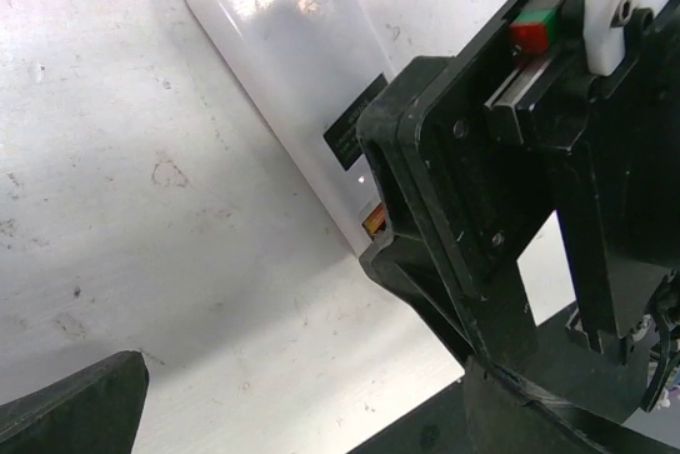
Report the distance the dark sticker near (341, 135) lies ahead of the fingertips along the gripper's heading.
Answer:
around 9.3 centimeters
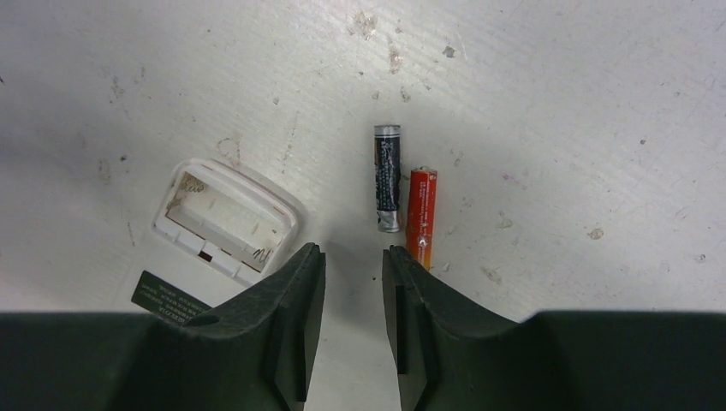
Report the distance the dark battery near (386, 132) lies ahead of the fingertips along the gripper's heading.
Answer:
around 2.8 centimeters
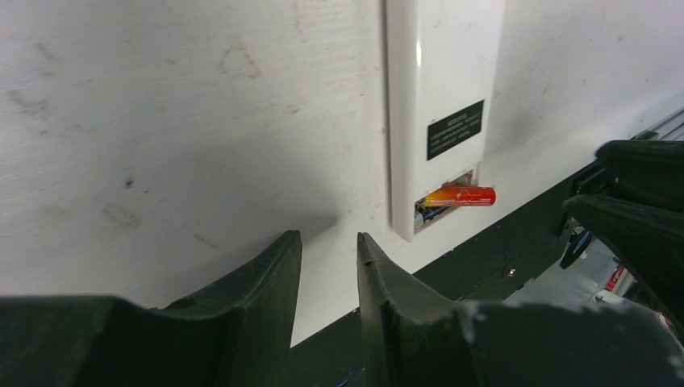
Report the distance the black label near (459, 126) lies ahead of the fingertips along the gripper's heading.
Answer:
around 4.3 centimeters
